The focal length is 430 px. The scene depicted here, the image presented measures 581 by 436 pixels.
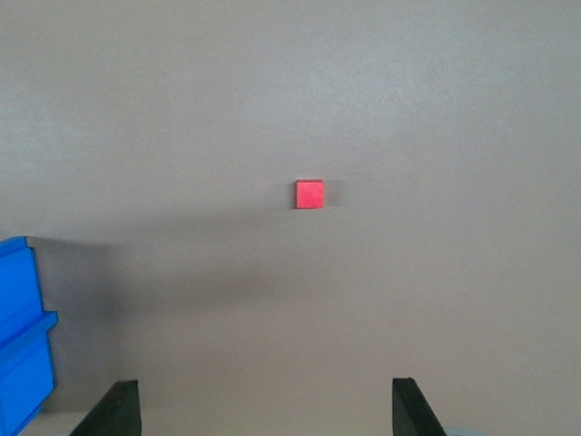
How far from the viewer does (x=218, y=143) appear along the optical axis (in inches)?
23.15

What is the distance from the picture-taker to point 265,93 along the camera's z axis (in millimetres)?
576

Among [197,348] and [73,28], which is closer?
[73,28]

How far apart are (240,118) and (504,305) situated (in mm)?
468

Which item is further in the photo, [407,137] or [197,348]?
[197,348]

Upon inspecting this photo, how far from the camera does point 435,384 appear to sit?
2.123ft

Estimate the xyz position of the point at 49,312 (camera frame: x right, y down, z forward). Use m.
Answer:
(-0.356, 0.140, 0.628)

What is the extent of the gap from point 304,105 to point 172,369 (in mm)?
434

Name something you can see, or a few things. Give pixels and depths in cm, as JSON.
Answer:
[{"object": "red cube", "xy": [311, 194], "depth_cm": 56.6}]

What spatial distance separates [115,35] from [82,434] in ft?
1.858

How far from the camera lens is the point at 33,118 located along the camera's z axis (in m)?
0.583

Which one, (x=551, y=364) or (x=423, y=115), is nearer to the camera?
(x=423, y=115)

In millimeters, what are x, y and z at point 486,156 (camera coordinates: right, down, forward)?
(270, -84, 587)

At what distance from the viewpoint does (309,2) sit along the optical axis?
55.6 centimetres

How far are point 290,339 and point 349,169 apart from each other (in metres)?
0.264

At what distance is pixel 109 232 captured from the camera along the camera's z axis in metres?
0.609

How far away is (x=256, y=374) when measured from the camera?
645mm

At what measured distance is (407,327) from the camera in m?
0.631
